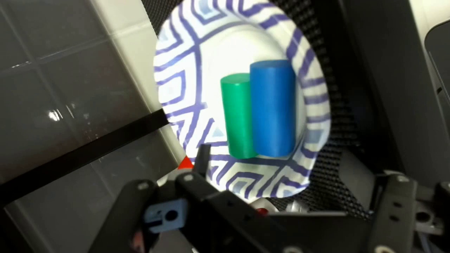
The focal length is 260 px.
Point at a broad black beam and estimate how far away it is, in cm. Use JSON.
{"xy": [52, 170], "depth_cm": 34.9}
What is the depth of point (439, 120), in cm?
15.1
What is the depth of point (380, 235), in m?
0.074
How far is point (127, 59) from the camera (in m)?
0.390
